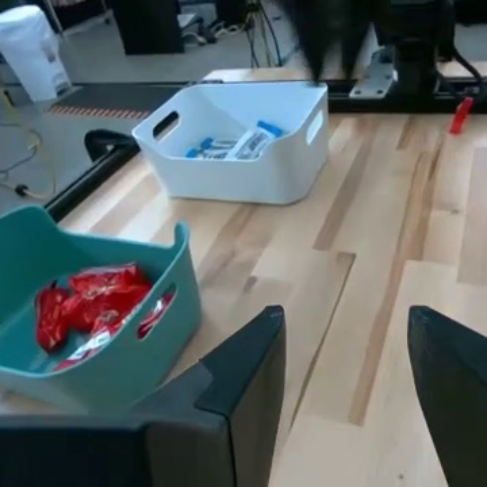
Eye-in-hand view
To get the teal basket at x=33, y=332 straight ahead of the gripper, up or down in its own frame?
down
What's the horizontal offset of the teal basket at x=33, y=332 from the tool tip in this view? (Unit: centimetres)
24.8 centimetres left
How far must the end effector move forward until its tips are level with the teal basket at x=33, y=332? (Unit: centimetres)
22.9 centimetres
